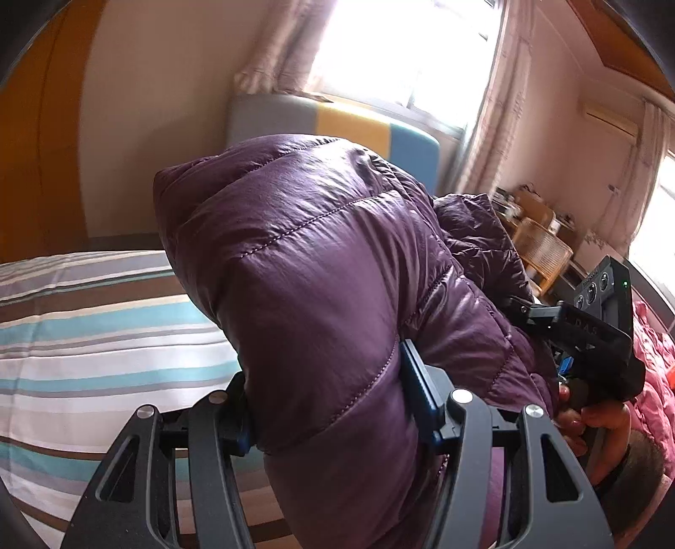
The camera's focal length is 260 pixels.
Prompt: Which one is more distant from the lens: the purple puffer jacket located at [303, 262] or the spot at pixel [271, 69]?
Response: spot at pixel [271, 69]

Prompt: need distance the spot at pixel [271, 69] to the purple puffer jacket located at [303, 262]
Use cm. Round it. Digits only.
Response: 117

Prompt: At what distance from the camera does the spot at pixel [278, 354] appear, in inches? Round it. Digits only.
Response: 3

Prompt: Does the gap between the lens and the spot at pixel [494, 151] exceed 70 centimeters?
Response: Yes

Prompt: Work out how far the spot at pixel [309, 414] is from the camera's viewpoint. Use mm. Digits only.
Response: 79

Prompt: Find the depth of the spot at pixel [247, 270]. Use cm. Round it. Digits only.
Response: 8

